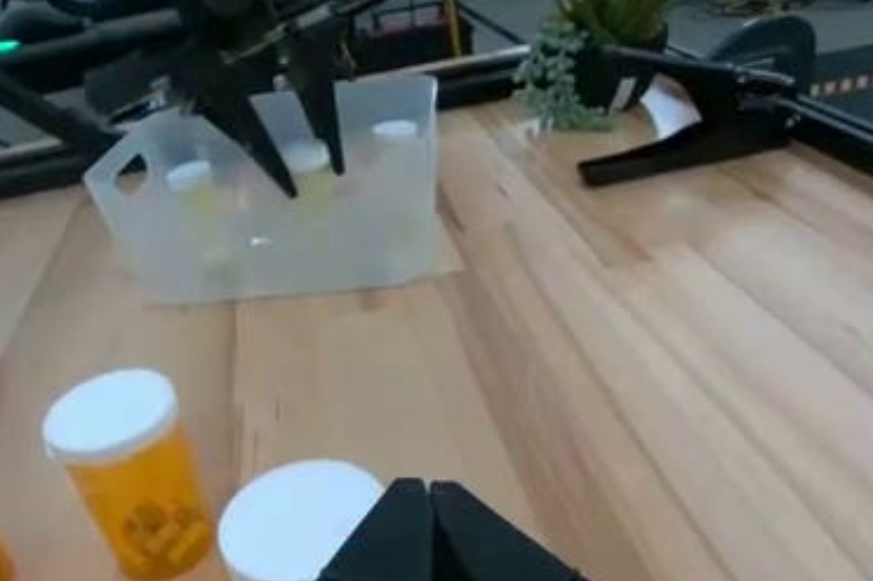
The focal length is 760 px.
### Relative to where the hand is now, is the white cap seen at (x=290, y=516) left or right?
Left.

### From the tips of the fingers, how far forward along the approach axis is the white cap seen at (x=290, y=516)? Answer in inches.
3.1 inches.

